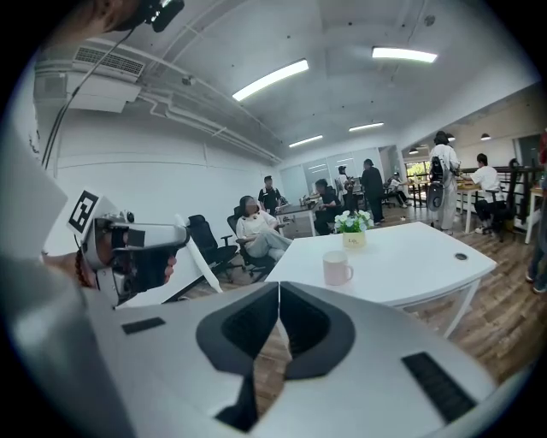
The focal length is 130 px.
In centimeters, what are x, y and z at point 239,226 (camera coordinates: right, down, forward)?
(-48.2, 10.6, 165.6)

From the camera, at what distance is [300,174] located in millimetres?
5136

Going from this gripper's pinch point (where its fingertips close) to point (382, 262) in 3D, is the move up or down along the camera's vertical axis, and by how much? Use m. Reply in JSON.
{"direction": "down", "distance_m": 0.117}

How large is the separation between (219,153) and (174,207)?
1742mm

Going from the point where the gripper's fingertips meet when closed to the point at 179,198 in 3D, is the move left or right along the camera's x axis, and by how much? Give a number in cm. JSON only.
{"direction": "left", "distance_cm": 165.2}

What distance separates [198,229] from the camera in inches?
78.08

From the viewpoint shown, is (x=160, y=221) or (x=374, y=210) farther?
(x=374, y=210)

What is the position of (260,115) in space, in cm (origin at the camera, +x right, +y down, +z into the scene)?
(-47.6, -299.6, 319.7)

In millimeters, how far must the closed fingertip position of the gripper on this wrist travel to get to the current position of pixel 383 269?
485

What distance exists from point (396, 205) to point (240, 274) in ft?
15.889

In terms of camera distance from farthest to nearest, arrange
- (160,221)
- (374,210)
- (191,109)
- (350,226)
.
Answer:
(374,210), (191,109), (160,221), (350,226)

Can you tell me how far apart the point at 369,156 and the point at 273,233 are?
5.237 m

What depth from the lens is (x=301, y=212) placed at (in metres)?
2.537

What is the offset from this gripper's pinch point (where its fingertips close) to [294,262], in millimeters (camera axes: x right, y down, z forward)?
(94, 162, 503)

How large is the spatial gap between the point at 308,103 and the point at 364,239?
429.4 cm

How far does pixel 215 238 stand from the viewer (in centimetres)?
243.3

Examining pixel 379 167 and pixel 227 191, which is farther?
pixel 379 167

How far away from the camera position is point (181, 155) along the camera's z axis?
6.481 ft

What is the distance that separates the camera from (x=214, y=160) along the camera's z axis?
268.6 cm

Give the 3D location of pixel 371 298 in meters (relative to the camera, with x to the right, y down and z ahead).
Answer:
(0.261, 0.220, 0.275)

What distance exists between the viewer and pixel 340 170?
131.12 inches

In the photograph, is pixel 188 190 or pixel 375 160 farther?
pixel 375 160

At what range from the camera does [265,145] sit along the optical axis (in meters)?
4.313

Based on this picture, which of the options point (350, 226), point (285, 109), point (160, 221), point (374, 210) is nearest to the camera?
point (350, 226)

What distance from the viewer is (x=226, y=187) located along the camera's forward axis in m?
2.900

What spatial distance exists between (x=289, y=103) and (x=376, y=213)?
3.708 m

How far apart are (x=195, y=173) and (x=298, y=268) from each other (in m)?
2.626
